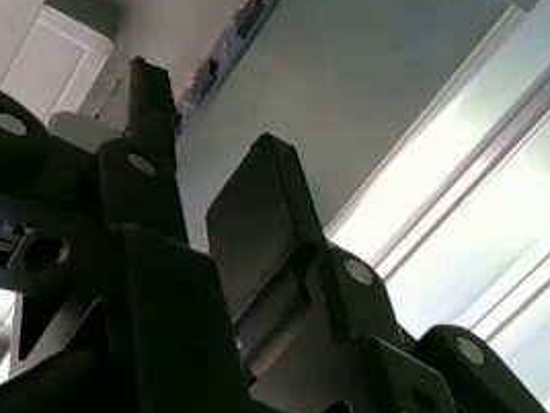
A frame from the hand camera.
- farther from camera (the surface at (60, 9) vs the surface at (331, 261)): the surface at (60, 9)
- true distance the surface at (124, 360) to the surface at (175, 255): 0.020 m
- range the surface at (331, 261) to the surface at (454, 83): 0.090 m
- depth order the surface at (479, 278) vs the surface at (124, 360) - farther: the surface at (479, 278)
